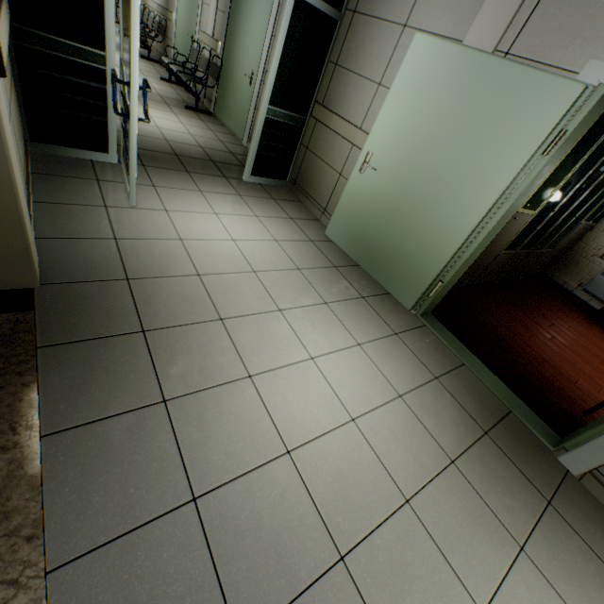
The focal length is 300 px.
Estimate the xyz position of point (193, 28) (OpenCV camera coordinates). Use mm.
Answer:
(-2384, -6029, 6664)

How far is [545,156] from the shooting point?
2.17 meters

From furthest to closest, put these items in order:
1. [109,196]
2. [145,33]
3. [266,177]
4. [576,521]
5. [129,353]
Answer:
1. [145,33]
2. [266,177]
3. [109,196]
4. [576,521]
5. [129,353]

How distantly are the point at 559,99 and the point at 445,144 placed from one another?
74cm

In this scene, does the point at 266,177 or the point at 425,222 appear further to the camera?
the point at 266,177

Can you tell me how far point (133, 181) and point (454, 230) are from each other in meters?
2.85

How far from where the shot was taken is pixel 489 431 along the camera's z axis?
2270 mm

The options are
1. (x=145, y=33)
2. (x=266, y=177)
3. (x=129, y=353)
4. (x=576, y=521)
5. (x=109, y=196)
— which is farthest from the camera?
(x=145, y=33)

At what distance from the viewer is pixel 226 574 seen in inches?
46.3

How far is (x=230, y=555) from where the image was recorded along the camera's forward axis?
1.22m

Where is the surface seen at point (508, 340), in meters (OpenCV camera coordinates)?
(2.38, 0.44, 3.49)

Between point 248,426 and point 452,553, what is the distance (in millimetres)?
1217

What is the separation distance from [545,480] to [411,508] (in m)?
1.21

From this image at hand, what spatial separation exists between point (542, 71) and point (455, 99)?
0.57 m

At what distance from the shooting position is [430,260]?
285cm

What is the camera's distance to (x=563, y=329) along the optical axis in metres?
4.34

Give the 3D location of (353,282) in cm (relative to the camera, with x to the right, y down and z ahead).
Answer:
(55, -21, 321)

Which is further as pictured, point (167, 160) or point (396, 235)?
point (167, 160)

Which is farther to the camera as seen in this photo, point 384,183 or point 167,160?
point 167,160

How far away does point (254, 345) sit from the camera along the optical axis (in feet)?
6.82

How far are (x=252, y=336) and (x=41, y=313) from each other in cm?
121

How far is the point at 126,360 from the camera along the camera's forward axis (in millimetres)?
1679

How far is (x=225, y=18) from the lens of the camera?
5.53 metres
